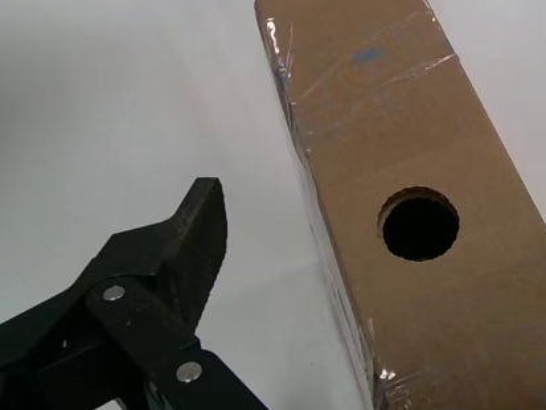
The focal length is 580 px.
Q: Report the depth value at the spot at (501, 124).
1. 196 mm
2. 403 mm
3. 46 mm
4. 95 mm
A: 2
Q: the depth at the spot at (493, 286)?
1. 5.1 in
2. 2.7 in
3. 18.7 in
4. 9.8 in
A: 1
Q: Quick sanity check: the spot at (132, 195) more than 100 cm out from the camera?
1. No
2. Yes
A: 1
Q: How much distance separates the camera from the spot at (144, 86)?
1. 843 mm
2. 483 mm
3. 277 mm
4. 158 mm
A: 2
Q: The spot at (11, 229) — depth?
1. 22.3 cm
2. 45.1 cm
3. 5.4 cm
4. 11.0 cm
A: 2
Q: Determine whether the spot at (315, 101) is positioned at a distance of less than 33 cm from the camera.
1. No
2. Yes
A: 2
